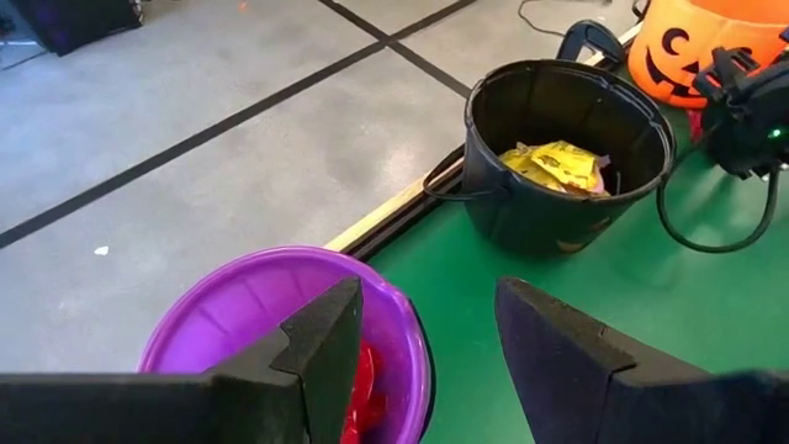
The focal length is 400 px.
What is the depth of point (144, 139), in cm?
170.7
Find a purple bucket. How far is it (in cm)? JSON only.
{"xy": [244, 297], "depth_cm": 27.9}
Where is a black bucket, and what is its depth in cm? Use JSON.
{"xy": [540, 102], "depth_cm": 41.9}
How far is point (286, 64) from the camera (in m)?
2.003
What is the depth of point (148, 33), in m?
2.153
